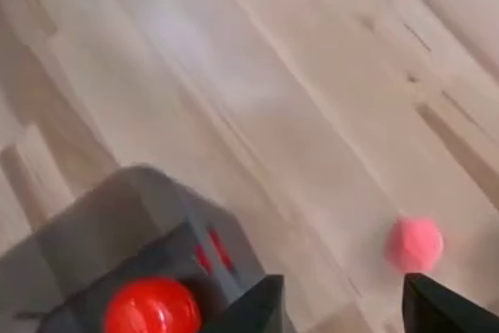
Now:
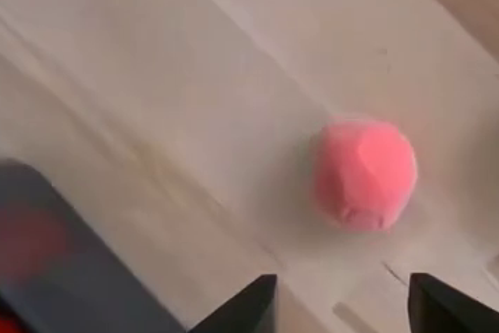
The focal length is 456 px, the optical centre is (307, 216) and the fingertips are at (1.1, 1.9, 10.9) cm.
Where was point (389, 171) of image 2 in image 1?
[427, 243]
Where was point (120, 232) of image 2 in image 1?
[271, 261]
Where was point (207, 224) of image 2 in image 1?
[321, 263]
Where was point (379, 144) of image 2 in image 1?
[423, 228]
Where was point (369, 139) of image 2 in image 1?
[419, 224]
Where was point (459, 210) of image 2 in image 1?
[464, 275]
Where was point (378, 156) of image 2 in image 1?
[421, 233]
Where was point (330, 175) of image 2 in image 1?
[396, 243]
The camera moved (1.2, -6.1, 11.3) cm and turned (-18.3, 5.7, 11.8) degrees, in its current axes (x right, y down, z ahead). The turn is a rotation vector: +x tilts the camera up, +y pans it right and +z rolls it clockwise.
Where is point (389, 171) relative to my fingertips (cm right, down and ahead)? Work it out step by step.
Match in image 1: (427, 243)
Lens distortion: small
With the camera's turn undone = (427, 243) rotated by (18.3, -5.7, -11.8) degrees = (371, 75)
Disparity in y = 75 - 171 = -96 px
Pixels from centre = 75 - 216 = -141 px
Depth = (focal length · move down - pixels from centre · move ahead) / disparity = (456 · (-6.1) - (-141) · 11.3) / (-96) = (-2781.6 - (-1593.3)) / (-96) = -1188.3 / (-96) = 12.4 cm
Right of the camera = (x - centre x) · depth / focal length = (389 - 307) · 12.4 / 456 = 2.2 cm
Down from the camera = (y - centre y) · depth / focal length = (171 - 216) · 12.4 / 456 = -1.2 cm
From the fingertips = (right, down, depth) - fingertips = (2.2, -1.2, 12.4) - (1.1, 1.9, 10.9) = (1.1, -3.1, 1.5) cm
Between the fingers? no
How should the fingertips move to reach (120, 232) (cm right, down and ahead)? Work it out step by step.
Match in image 1: (271, 261)
Lens distortion: small
With the camera's turn undone = (271, 261) rotated by (18.3, -5.7, -11.8) degrees = (219, 126)
Disparity in y = 126 - 232 = -106 px
Pixels from centre = 126 - 216 = -90 px
Depth = (focal length · move down - pixels from centre · move ahead) / disparity = (456 · (-6.1) - (-90) · 11.3) / (-106) = (-2781.6 - (-1017)) / (-106) = -1764.6 / (-106) = 16.6 cm
Right of the camera = (x - centre x) · depth / focal length = (120 - 307) · 16.6 / 456 = -6.8 cm
Down from the camera = (y - centre y) · depth / focal length = (232 - 216) · 16.6 / 456 = 0.6 cm
From the fingertips = (right, down, depth) - fingertips = (-6.8, 0.6, 16.6) - (1.1, 1.9, 10.9) = (-7.9, -1.3, 5.7) cm
Between the fingers? no
